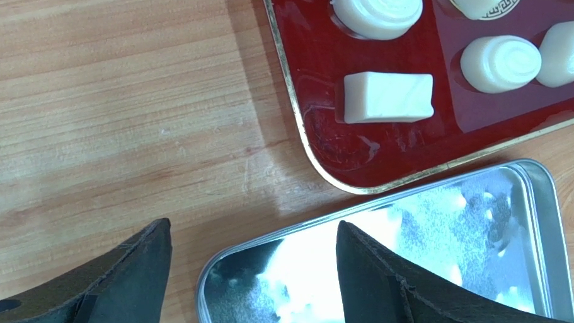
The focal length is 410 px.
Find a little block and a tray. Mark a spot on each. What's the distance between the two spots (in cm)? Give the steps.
Little block: at (388, 97), depth ≈ 17.0 cm
Tray: at (339, 140), depth ≈ 18.1 cm
Difference across the image ≈ 2.5 cm
Depth difference = 18.1 − 17.0 = 1.1 cm
Total distance = √(difference across the image² + depth difference²) = √(2.5² + 1.1²) = 2.7 cm
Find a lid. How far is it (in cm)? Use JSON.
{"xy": [460, 233], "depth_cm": 20.3}
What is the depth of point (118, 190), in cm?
16.1
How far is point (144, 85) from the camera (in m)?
0.161
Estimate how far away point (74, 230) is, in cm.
15.8
